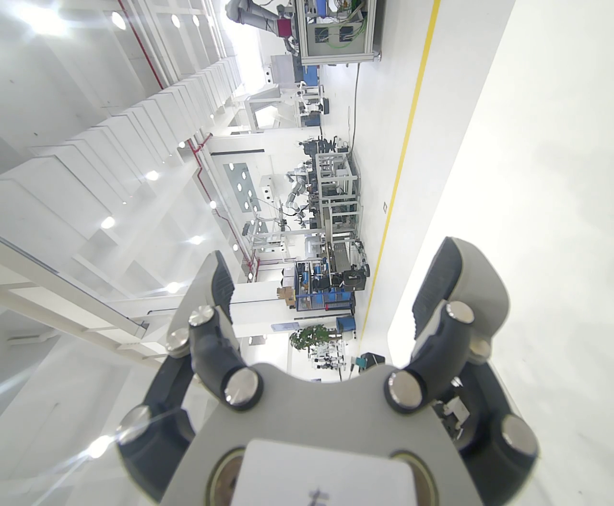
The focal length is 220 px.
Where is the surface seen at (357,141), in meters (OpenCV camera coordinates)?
(0.621, -1.870, 4.182)

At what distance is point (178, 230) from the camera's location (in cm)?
848.2

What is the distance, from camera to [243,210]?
10179 millimetres

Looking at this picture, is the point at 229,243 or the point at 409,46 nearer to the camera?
the point at 409,46

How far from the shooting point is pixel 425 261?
48.5 cm

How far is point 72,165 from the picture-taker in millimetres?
5296

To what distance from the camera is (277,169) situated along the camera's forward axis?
9.55 meters

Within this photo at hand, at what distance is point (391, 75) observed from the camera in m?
2.31

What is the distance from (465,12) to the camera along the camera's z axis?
1203 mm

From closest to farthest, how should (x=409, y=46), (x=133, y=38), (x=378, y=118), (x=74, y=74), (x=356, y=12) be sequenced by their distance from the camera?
(x=409, y=46), (x=356, y=12), (x=378, y=118), (x=74, y=74), (x=133, y=38)

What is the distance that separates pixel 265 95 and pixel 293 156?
9.861 ft

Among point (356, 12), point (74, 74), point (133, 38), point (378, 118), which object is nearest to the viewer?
point (356, 12)

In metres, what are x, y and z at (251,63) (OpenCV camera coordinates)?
(-3.069, -7.230, 8.887)

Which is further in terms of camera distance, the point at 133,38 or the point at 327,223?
the point at 133,38

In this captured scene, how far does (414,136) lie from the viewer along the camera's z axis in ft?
6.35

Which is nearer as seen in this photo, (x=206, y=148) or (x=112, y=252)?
(x=112, y=252)

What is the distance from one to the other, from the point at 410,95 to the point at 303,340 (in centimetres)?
608.1

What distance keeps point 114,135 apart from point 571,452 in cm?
941.0

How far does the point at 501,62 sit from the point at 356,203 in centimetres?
414.7

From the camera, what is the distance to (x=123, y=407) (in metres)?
5.67

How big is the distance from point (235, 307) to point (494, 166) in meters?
6.87

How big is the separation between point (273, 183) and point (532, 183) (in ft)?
33.26

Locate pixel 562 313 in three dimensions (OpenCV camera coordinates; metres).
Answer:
(0.233, 0.075, 0.210)
